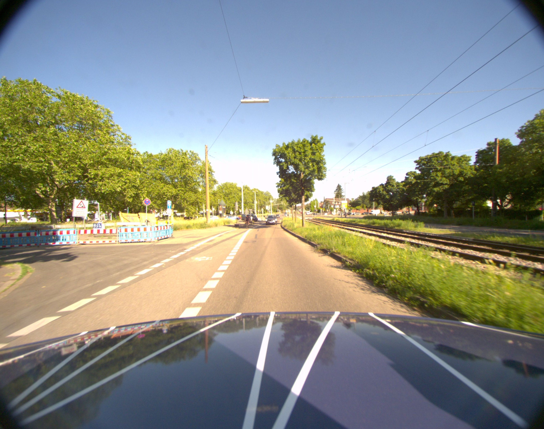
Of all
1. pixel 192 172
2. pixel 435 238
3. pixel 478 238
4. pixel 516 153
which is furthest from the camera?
pixel 192 172

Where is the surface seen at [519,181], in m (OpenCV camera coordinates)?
(24.77, -3.56, 19.21)

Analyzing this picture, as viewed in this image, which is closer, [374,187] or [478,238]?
[478,238]

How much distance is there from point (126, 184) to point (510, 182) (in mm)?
45119

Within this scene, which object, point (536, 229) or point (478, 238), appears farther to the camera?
point (536, 229)

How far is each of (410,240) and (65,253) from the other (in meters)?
19.6

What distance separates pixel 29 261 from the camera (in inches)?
334

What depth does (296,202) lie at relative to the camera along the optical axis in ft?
93.4

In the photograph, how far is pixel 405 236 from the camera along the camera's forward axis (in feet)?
46.7

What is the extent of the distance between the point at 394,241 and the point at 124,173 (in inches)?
1085

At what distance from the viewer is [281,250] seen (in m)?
8.75

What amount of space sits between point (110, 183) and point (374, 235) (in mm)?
26450

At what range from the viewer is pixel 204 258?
771 centimetres

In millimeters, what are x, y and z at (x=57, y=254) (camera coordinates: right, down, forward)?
(-11173, 1972, 9917)

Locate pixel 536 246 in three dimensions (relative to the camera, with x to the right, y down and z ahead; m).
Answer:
(10.96, 1.24, 7.94)

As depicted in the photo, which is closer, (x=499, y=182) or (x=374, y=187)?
(x=499, y=182)

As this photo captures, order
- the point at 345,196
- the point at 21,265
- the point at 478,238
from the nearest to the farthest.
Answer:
the point at 21,265
the point at 478,238
the point at 345,196

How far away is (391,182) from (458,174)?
2152cm

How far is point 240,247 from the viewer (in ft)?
32.3

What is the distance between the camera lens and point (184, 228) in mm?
21034

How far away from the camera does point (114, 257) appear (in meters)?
8.68

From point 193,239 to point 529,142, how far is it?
3211cm

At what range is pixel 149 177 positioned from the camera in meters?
39.2
